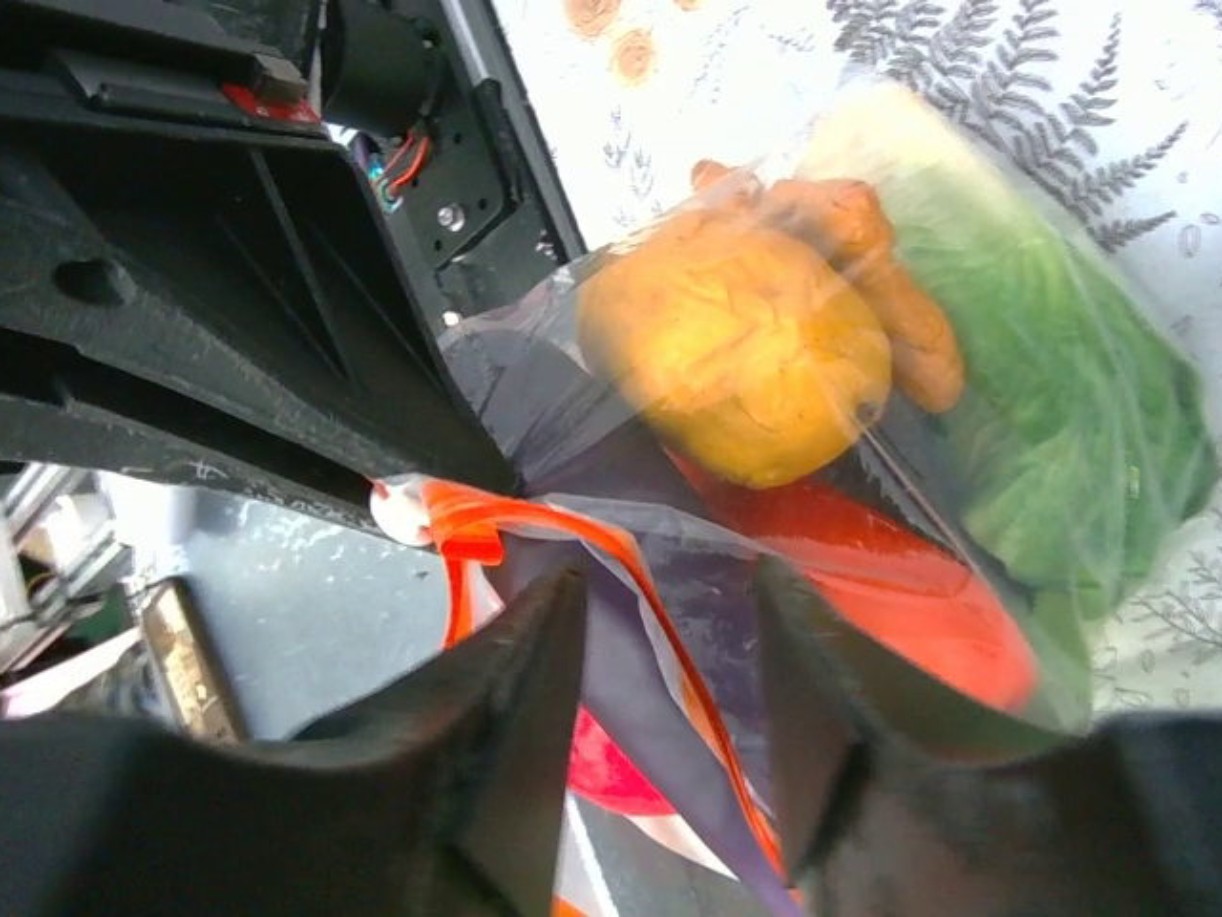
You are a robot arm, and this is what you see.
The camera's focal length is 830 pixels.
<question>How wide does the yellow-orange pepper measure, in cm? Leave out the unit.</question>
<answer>6.9</answer>
